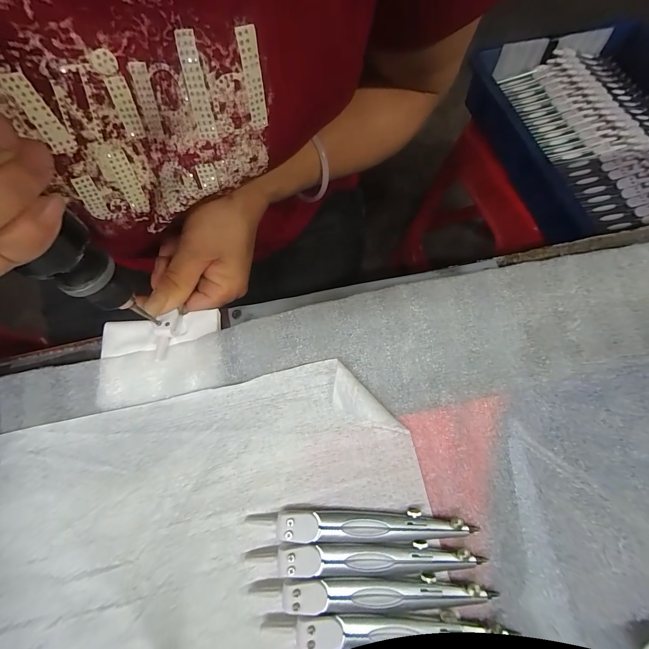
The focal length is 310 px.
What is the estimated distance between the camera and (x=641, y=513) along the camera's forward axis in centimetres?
17.5

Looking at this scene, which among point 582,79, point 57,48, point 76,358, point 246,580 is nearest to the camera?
point 57,48

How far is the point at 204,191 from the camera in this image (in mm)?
192

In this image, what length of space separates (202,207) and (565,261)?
258 mm

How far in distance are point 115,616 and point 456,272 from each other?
29.9 centimetres

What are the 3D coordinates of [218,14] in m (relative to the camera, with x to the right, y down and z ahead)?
(-0.045, -0.132, 0.133)

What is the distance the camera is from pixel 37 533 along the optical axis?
18.4cm

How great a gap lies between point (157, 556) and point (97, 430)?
88 millimetres

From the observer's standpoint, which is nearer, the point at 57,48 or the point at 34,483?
the point at 57,48

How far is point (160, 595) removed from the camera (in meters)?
0.174

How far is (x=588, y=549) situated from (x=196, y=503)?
22.4cm

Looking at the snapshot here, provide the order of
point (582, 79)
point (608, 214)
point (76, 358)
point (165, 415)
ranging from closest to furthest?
point (165, 415)
point (76, 358)
point (608, 214)
point (582, 79)

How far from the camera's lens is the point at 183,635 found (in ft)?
0.544

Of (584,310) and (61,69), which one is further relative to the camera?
(584,310)

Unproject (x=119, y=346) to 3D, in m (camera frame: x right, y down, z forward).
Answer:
(-0.147, 0.016, 0.224)

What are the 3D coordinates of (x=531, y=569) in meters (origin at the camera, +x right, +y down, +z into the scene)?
(0.113, 0.134, 0.171)

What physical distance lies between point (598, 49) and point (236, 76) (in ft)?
2.382

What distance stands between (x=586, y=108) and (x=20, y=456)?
2.540 ft

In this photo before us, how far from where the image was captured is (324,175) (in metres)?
0.263

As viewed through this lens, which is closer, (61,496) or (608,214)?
(61,496)

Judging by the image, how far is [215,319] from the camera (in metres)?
0.224

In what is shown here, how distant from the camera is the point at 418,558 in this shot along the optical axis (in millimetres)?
172

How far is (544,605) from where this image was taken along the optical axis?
0.165 metres
